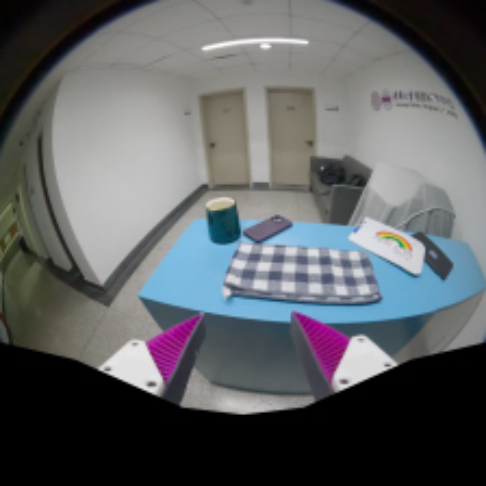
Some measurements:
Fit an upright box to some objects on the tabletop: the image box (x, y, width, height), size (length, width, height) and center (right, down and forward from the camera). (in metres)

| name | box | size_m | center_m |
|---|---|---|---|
| checkered cloth | [223, 243, 159, 61] | [0.370, 0.180, 0.022] | [0.152, 0.072, 0.440] |

